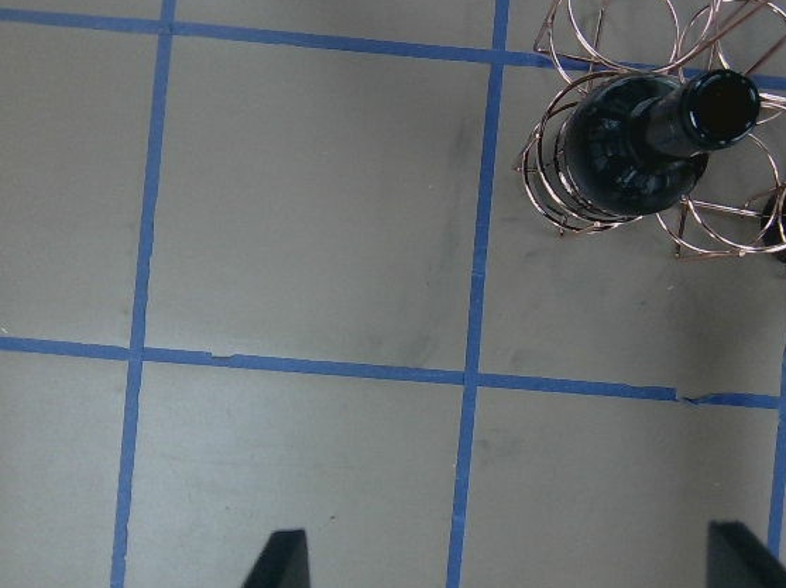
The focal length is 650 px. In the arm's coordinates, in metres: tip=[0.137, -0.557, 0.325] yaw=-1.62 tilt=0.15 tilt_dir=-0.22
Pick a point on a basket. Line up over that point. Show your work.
Basket: at (663, 19)
Spot straight below the gripper: (462, 401)
Gap right in the picture ~ 0.151 m
Gap up in the picture ~ 0.280 m
Picture right, in the arm's axes = (cos(yaw), sin(yaw)) = (cos(-1.62), sin(-1.62)) = (-0.049, -0.999)
Picture up, in the arm's axes = (-sin(yaw), cos(yaw)) = (0.999, -0.049)
Move = gap right * picture right + gap up * picture up = 0.151 * (-0.049, -0.999) + 0.280 * (0.999, -0.049) = (0.272, -0.165) m
New position = tip + move = (0.137, -0.557) + (0.272, -0.165) = (0.409, -0.722) m
Distance to move = sqrt(0.272**2 + (-0.165)**2) = 0.318 m
Lined up already (within 0.02 m)? 0.318 >= 0.02, so no
